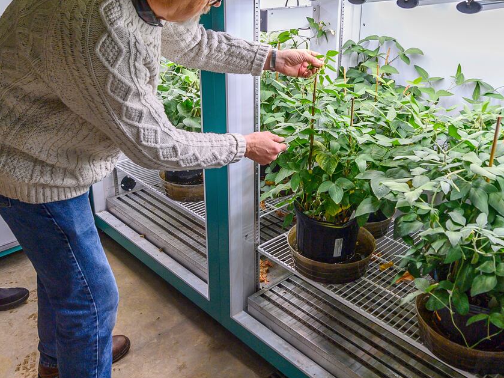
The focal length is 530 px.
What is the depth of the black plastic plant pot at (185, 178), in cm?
246.5
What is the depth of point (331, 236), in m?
1.76
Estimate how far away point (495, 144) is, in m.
1.27
